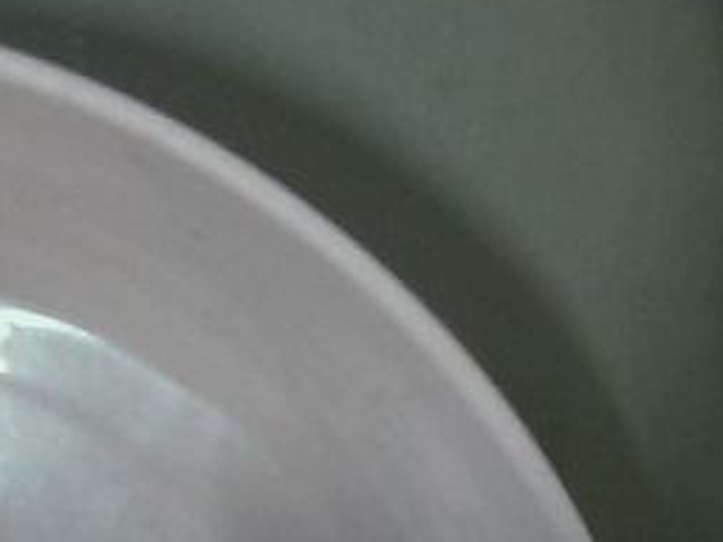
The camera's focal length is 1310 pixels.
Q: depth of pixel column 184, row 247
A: Approximately 15.7 cm.
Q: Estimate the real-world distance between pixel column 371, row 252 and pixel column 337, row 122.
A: Approximately 1.7 cm.
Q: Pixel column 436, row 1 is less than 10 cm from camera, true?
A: no
